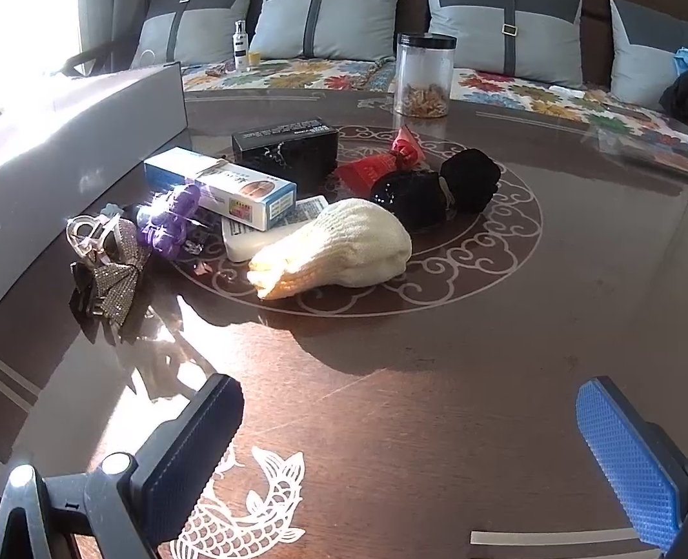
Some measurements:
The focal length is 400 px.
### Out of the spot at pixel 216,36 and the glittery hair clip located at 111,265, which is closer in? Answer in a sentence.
The glittery hair clip located at 111,265 is closer to the camera.

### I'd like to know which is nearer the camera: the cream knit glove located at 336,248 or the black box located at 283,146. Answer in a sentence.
The cream knit glove is closer to the camera.

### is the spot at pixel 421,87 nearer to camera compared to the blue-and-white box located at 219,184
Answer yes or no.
no

